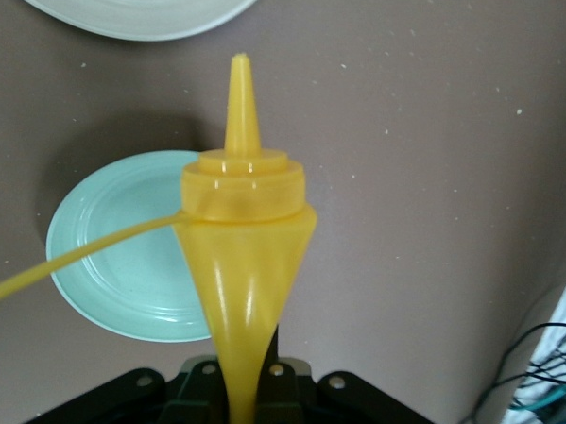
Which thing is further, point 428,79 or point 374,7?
point 428,79

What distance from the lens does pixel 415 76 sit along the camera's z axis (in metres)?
0.290

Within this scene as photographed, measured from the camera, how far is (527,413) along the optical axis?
708mm

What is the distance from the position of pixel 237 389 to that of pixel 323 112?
8.83 inches

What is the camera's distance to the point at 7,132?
0.245 metres

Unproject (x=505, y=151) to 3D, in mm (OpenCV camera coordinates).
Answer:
(213, -58, 350)

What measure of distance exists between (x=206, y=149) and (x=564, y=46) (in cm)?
30.8

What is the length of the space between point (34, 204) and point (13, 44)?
0.376 feet

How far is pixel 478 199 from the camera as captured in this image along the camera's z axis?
37.7 centimetres

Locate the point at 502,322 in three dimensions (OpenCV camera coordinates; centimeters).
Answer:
(30.7, 15.5, 51.3)

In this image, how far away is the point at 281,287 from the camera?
0.121m

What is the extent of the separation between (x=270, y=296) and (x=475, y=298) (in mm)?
439

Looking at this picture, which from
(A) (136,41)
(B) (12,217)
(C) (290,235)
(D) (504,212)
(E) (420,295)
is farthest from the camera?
(E) (420,295)

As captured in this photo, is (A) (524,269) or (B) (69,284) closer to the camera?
(B) (69,284)

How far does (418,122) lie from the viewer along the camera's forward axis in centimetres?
31.3

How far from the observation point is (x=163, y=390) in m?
0.113

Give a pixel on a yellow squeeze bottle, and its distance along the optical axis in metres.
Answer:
(243,228), 0.114 metres

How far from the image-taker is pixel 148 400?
0.344ft
